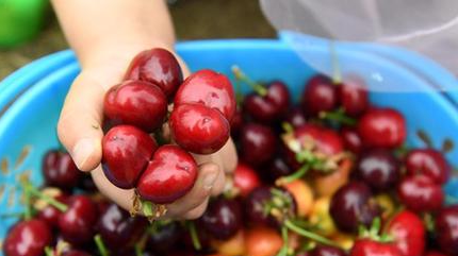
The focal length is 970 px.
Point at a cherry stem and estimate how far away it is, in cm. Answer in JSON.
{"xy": [310, 235], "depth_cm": 47.3}
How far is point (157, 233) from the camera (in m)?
0.482
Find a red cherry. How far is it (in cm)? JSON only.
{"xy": [126, 155], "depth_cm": 35.1}
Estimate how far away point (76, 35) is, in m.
0.495
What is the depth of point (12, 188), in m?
0.507
